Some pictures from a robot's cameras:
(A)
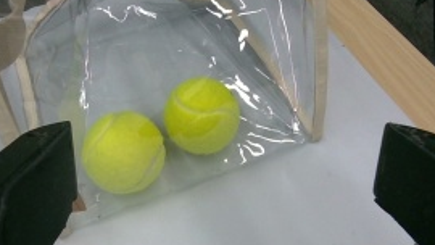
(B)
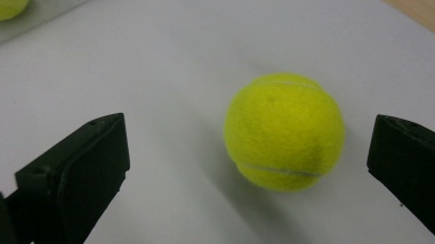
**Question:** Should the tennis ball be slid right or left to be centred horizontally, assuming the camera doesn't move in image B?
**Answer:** left

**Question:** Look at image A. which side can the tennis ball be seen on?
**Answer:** left

